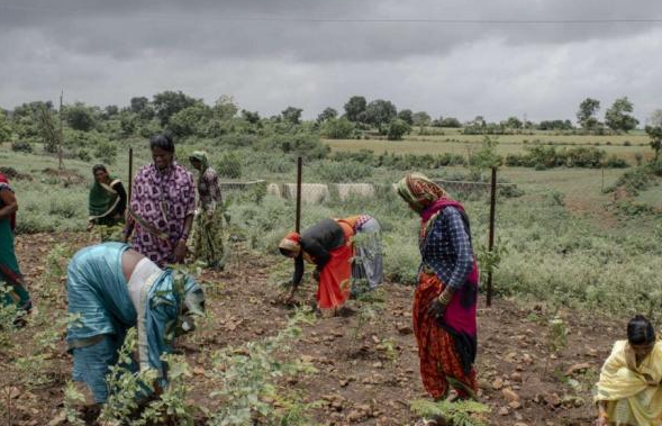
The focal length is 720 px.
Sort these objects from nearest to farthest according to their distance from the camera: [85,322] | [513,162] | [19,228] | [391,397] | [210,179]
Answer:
[85,322] < [391,397] < [210,179] < [19,228] < [513,162]

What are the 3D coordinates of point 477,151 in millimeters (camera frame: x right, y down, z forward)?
(7030, -2974, 35007)

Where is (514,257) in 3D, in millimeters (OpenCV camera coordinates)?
(2380, 585, 9445)

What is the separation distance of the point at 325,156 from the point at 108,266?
33.8 meters

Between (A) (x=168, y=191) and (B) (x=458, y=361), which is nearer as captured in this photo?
(B) (x=458, y=361)

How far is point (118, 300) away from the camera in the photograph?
389cm

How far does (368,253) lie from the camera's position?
22.9 feet

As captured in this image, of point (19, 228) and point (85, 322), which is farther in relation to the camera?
point (19, 228)

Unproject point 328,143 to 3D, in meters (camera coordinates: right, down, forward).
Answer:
(-0.14, -4.34, 45.11)

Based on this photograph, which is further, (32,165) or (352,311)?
(32,165)

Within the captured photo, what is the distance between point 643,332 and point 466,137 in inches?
2025

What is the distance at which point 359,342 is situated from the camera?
5959 millimetres

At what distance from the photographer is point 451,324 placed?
14.2 ft

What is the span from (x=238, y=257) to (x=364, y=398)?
4758 mm

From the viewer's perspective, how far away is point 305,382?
499cm

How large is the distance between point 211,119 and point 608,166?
82.6 ft

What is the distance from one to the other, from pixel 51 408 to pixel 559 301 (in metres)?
5.19

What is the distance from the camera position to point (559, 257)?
1023 cm

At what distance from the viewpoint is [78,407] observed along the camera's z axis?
164 inches

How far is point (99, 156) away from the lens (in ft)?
98.0

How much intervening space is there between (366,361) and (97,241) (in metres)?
5.30

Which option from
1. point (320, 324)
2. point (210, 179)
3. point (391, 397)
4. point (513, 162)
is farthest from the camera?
point (513, 162)

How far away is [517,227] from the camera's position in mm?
14151
